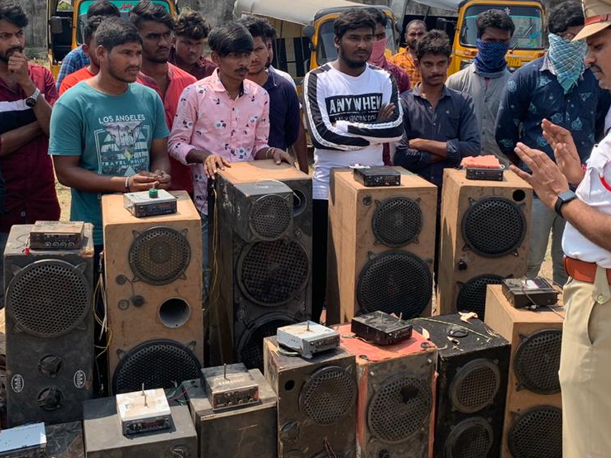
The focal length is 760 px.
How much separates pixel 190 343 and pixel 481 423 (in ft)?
4.53

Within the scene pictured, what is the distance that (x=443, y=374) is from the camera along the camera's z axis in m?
3.43

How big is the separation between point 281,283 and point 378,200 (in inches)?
24.1

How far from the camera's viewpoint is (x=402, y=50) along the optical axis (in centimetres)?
719

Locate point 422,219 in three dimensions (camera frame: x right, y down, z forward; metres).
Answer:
(0.57, -0.05, 3.75)

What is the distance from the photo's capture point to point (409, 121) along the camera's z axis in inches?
175

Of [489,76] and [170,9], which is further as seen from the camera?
[170,9]

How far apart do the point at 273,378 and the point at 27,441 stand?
990mm

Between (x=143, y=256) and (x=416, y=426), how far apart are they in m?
1.41

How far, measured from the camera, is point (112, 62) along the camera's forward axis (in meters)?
3.53

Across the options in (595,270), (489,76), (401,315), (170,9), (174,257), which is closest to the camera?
(595,270)

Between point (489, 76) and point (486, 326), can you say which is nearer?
point (486, 326)

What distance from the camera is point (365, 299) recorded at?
3803mm

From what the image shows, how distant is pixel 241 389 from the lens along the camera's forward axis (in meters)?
3.12

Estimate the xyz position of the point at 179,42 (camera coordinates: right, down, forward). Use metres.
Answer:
(-0.90, -1.33, 5.28)

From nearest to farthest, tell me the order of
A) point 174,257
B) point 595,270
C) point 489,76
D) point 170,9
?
point 595,270 < point 174,257 < point 489,76 < point 170,9

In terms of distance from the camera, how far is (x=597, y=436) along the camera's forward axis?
2.55m

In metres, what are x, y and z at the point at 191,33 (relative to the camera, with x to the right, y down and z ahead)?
(-0.80, -1.38, 5.21)

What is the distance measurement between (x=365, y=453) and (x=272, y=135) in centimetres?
200

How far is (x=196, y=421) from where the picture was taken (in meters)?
3.07

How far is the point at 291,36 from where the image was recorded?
1080 cm

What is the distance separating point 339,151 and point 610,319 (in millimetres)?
1914

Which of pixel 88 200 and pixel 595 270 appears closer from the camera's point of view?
pixel 595 270
